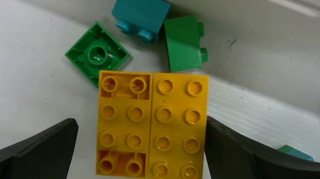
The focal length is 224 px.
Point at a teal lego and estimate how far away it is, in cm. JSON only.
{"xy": [140, 13], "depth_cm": 13.4}
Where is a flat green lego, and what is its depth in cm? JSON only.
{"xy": [98, 56], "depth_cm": 15.0}
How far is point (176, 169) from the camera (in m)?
0.121
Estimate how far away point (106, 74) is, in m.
0.124
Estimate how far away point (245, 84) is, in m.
0.160
